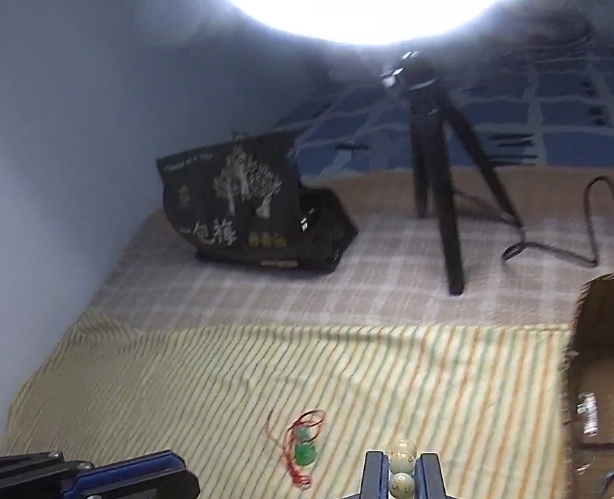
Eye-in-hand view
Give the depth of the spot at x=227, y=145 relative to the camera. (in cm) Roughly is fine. 43 cm
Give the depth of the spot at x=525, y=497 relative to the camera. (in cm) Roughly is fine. 19 cm
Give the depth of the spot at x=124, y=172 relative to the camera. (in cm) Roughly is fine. 69 cm
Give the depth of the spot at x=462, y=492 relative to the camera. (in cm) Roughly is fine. 21 cm
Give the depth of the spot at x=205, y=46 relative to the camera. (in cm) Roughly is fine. 83 cm
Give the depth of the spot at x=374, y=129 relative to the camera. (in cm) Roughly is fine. 73 cm
